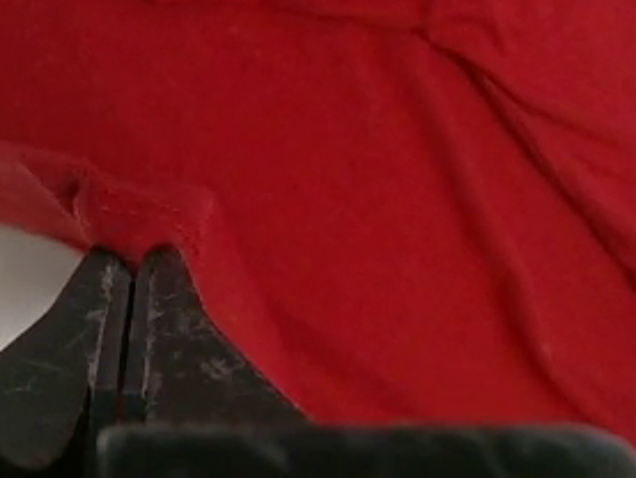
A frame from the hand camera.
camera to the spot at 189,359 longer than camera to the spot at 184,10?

No

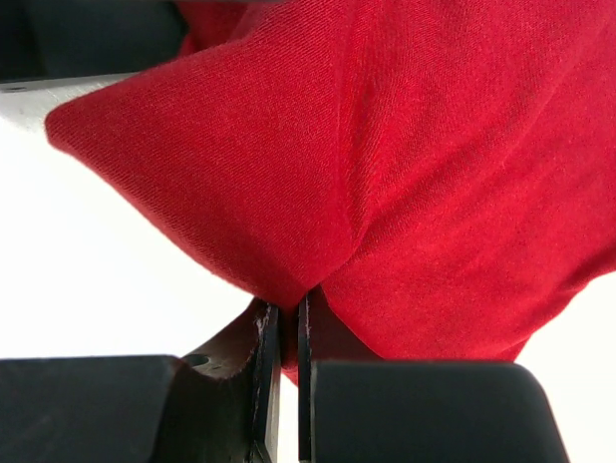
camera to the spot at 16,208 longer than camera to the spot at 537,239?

No

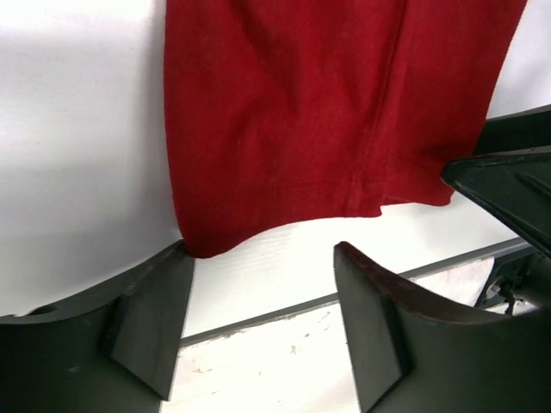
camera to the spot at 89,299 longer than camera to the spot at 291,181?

No

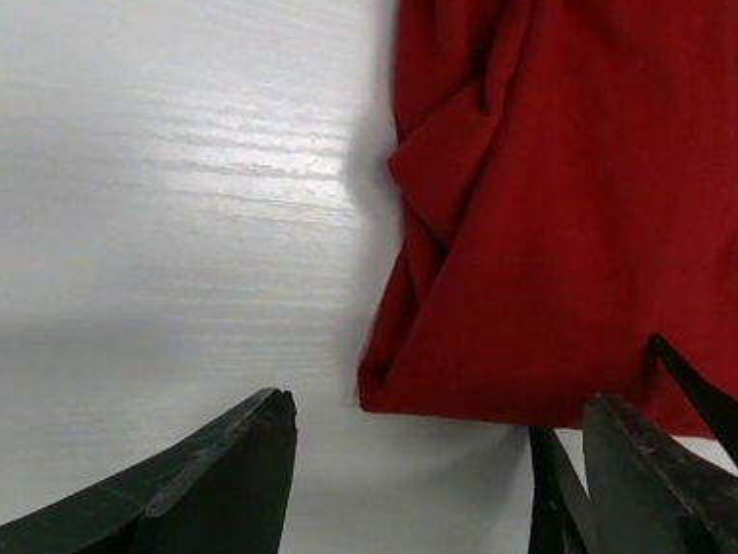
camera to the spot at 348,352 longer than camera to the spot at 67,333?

Yes

